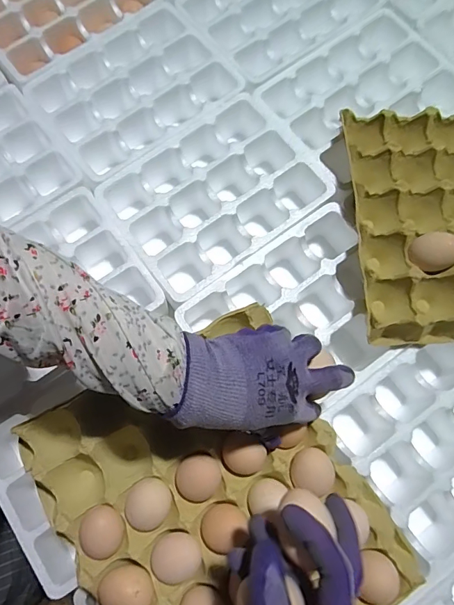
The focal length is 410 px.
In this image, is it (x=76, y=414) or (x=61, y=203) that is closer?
(x=76, y=414)

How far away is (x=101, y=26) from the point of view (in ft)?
1.90

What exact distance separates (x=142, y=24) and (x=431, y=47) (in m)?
0.39

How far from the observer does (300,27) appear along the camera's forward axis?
1.915ft

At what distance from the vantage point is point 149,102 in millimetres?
535

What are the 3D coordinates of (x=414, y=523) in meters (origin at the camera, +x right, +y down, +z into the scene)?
(0.213, 0.255, 0.482)

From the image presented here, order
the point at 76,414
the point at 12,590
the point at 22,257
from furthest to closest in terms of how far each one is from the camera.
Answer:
the point at 12,590 → the point at 76,414 → the point at 22,257

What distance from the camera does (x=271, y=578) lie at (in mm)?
240

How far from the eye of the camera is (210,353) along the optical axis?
0.30 m

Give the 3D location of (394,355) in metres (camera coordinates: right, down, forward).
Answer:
(0.181, 0.058, 0.461)

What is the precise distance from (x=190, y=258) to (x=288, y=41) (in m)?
0.33

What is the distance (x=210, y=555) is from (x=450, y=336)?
12.95 inches

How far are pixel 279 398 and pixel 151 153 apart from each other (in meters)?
0.36

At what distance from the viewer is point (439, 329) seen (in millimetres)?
456

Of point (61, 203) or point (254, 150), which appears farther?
point (254, 150)

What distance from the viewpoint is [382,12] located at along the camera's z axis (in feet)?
1.92

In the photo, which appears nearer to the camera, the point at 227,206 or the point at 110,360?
the point at 110,360

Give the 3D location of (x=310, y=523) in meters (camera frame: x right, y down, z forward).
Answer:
(0.052, 0.140, 0.260)

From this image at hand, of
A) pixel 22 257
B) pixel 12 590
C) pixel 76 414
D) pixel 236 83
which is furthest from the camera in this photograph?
pixel 236 83

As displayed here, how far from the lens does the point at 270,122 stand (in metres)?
0.54

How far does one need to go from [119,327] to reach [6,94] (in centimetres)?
44.1

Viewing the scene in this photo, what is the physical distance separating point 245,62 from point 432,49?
0.25 meters

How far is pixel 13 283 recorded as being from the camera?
247 mm
